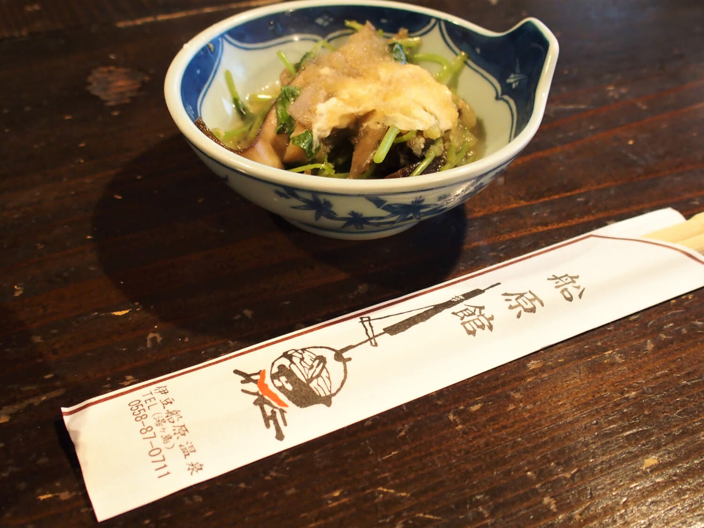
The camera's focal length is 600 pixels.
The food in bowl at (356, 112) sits 0.177 m from the camera.
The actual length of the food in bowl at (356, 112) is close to 0.083 m.
